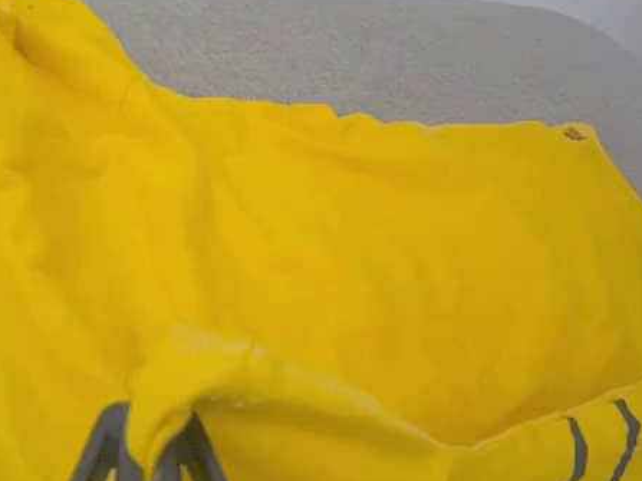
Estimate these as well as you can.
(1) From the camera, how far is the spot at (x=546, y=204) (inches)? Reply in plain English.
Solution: The camera is separated from the spot at (x=546, y=204) by 16.5in.
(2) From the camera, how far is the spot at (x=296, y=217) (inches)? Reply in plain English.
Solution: The camera is separated from the spot at (x=296, y=217) by 12.5in.
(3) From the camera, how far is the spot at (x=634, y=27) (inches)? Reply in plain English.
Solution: The camera is separated from the spot at (x=634, y=27) by 42.2in.
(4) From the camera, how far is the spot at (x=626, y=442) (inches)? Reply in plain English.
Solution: The camera is separated from the spot at (x=626, y=442) by 9.4in.
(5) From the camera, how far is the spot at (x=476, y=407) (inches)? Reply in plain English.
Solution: The camera is separated from the spot at (x=476, y=407) by 11.9in.
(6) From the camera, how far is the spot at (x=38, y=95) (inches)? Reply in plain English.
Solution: The camera is separated from the spot at (x=38, y=95) by 10.6in.
